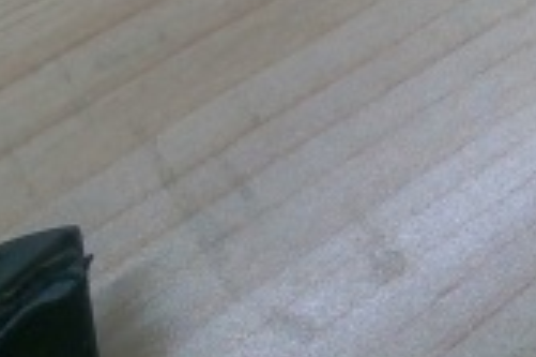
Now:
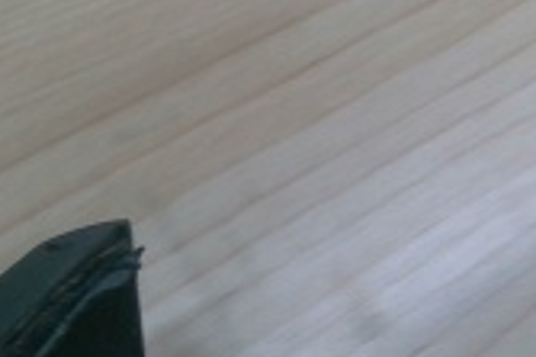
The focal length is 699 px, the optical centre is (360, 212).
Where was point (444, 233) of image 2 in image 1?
[473, 156]
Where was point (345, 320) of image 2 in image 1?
[360, 258]
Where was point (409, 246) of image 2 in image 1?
[432, 172]
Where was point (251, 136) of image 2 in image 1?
[250, 55]
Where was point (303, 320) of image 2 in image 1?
[312, 259]
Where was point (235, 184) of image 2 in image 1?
[233, 110]
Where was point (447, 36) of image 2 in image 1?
out of view
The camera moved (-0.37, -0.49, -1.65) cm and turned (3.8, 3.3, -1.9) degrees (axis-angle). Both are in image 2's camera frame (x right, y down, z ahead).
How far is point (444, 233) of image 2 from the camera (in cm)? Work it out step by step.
In image 1: (473, 156)
Lens distortion: small
Corrected for the turn = (473, 156) rotated by (-3.8, -3.3, 1.9) degrees = (433, 206)
Shift in y = 206 - 233 = -27 px
Pixels from centre = 206 - 212 = -6 px
Depth = (focal length · move down - pixels from centre · move ahead) / shift = (699 · (-0.49) - (-6) · (-1.65)) / (-27) = (-342.51 - 9.9) / (-27) = -352.41 / (-27) = 13.1 cm
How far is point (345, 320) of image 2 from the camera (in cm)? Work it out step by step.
In image 1: (360, 258)
Lens distortion: small
Corrected for the turn = (360, 258) rotated by (-3.8, -3.3, 1.9) degrees = (317, 304)
Shift in x = 317 - 345 = -28 px
Pixels from centre = 317 - 360 = -43 px
Depth = (focal length · move right - pixels from centre · move ahead) / shift = (699 · (-0.37) - (-43) · (-1.65)) / (-28) = (-258.63 - 70.95) / (-28) = -329.58 / (-28) = 11.8 cm
